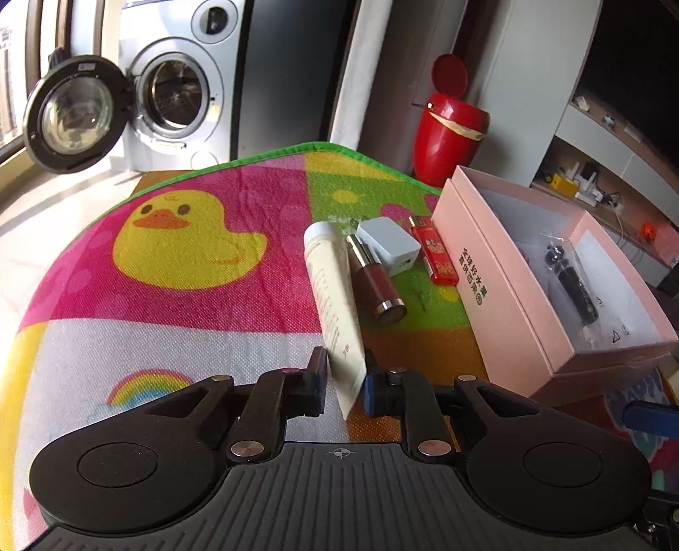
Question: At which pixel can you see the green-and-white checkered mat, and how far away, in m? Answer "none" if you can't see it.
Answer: none

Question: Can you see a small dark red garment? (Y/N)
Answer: N

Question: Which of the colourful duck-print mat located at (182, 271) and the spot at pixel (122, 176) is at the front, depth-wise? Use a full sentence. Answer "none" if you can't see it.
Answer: In the comparison between the colourful duck-print mat located at (182, 271) and the spot at pixel (122, 176), the closer to the camera is the colourful duck-print mat located at (182, 271).

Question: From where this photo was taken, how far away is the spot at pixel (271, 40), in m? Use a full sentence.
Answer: Looking through the camera, the spot at pixel (271, 40) is about 0.815 metres away.

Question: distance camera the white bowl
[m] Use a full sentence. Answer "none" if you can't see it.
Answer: none

